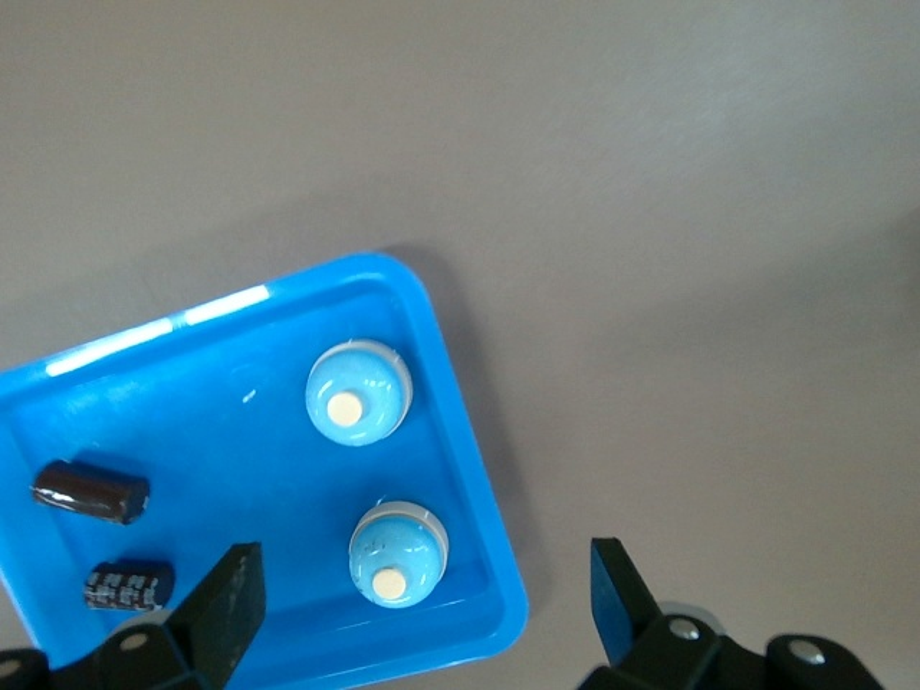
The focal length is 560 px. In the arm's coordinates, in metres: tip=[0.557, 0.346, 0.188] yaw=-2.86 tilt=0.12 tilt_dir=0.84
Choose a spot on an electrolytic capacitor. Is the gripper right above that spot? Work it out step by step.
Electrolytic capacitor: at (125, 585)
Going straight down, the gripper lands at: (474, 388)
Error right in the picture ≈ -0.226 m
Error up in the picture ≈ -0.127 m
Picture right, in the arm's axes = (cos(yaw), sin(yaw)) = (cos(-2.86), sin(-2.86)) = (-0.961, -0.278)
Picture up, in the arm's axes = (-sin(yaw), cos(yaw)) = (0.278, -0.961)
Move = error right × picture right + error up × picture up = -0.226 × (-0.961, -0.278) + (-0.127) × (0.278, -0.961) = (0.182, 0.185) m
Goal = tip + move = (0.557, 0.346) + (0.182, 0.185) = (0.739, 0.531) m
Length of the move = √(0.182² + 0.185²) = 0.260 m
Lined up (within 0.02 m)? 0.260 ≥ 0.02, so no
